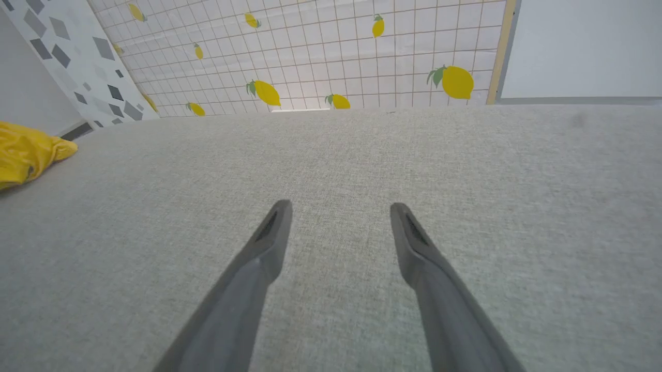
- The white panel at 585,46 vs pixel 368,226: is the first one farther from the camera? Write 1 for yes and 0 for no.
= 1
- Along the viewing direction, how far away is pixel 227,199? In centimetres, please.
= 18.6
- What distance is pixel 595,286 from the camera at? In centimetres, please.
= 10.0
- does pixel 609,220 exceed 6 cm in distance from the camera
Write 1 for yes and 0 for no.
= 1
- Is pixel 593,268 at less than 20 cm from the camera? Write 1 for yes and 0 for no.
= 1
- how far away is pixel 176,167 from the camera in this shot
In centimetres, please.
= 24.1
